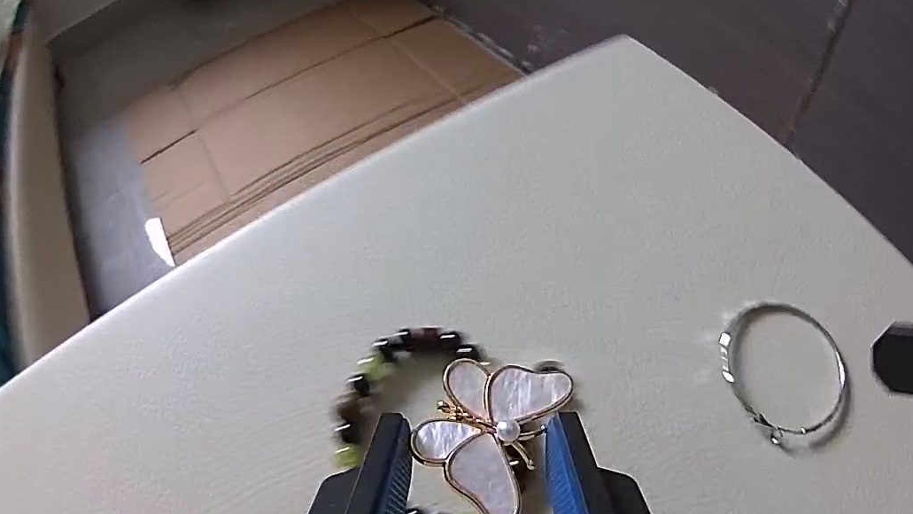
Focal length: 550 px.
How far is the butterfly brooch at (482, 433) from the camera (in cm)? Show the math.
True size ~ 3.4 cm
Endpoints: (458, 491), (513, 364)
Size in the image = sqrt((513 - 458)**2 + (491 - 364)**2) = 138 px
Depth = focal length * true size / size in the image = 550 * 3.4 / 138 = 13.6 cm
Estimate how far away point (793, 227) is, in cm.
19.9
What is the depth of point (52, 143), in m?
0.748
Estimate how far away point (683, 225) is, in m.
0.202
